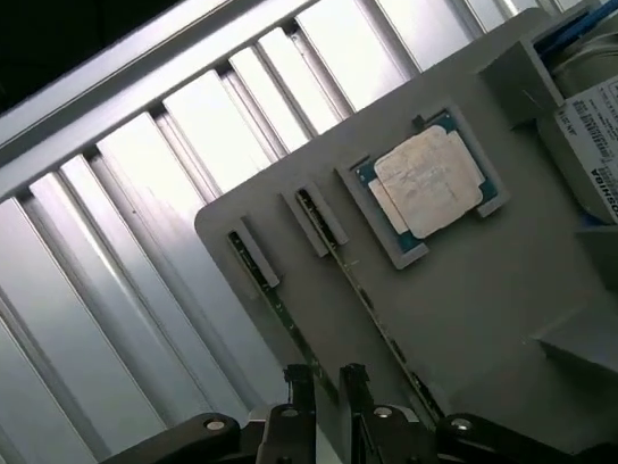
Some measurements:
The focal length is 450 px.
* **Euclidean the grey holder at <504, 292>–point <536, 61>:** 0.107m
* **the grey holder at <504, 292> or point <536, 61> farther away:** the grey holder at <504, 292>
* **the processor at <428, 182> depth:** 0.208m
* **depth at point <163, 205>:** 0.223m
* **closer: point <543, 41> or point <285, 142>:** point <543, 41>
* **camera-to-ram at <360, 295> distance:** 0.214m
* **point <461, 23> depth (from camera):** 0.230m
